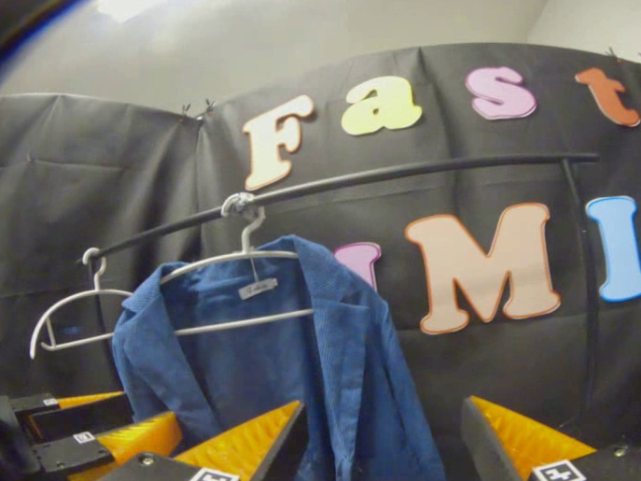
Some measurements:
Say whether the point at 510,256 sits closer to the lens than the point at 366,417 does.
nope
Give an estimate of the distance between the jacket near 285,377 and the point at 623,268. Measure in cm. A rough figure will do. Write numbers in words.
eighty-one centimetres
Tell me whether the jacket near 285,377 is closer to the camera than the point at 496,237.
yep
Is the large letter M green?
No, it is peach-colored.
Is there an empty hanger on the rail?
Yes, an empty white hanger is on the rail at the left.
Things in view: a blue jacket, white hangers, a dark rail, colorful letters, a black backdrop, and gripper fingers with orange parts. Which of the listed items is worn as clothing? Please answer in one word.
Jacket
